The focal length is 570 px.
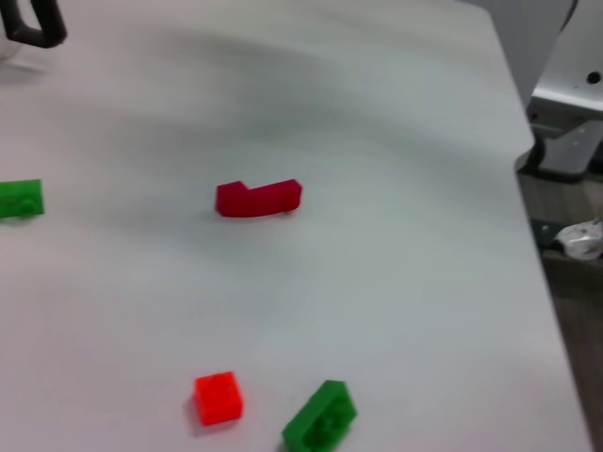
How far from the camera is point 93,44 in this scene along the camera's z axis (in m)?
0.47

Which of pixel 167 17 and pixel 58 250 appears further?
pixel 167 17

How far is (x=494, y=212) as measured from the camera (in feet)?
1.20

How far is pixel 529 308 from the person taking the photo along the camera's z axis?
29.7 cm

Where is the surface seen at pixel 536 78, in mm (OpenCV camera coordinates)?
(384, -242, 923)

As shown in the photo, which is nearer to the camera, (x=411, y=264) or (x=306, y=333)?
(x=306, y=333)

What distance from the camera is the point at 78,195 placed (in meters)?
0.32

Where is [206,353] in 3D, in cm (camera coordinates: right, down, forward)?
(-3.8, 5.2, 24.4)

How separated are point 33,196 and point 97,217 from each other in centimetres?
3.2

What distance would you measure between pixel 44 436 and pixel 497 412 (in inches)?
6.96

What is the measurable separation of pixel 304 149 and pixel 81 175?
0.14m

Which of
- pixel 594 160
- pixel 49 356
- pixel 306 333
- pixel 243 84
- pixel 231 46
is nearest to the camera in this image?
pixel 49 356

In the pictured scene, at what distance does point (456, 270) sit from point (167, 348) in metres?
0.16

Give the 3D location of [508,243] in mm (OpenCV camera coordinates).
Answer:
(125, 8, 340)

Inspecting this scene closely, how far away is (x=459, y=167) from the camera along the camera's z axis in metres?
0.41

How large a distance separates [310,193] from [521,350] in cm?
14.8

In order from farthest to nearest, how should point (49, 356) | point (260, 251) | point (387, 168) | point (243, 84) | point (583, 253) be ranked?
1. point (583, 253)
2. point (243, 84)
3. point (387, 168)
4. point (260, 251)
5. point (49, 356)

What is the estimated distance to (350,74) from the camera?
1.667 feet

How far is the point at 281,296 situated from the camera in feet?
0.91

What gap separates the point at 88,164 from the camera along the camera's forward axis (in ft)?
1.12

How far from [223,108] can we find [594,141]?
1882mm

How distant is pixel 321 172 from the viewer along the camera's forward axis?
0.37m

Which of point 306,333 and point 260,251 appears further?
point 260,251
